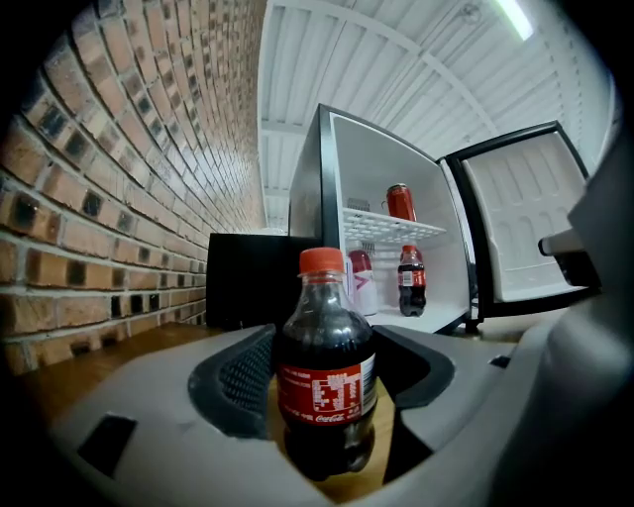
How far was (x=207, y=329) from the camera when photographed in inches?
14.00

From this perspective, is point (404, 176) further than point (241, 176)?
No

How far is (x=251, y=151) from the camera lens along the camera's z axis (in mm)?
1200

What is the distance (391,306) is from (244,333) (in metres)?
0.425

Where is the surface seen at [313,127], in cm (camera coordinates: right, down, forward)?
(-1.0, -24.1, 23.7)

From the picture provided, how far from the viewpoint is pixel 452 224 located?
32.6 centimetres

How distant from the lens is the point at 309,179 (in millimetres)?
239

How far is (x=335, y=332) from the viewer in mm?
83

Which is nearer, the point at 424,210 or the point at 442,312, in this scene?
the point at 442,312

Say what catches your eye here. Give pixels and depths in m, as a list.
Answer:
- small cola bottle [326, 380]: 0.072 m

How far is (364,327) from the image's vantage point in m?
0.093

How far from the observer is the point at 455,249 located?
0.318 meters

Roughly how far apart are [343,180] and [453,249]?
1.215ft

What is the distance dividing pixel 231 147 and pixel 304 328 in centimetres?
109.4

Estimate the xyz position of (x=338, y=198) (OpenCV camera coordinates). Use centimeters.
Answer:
(2.6, -7.0, 18.7)

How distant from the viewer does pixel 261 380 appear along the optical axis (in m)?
0.078

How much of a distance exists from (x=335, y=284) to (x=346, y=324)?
27 mm

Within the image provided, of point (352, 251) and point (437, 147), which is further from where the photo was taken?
point (437, 147)
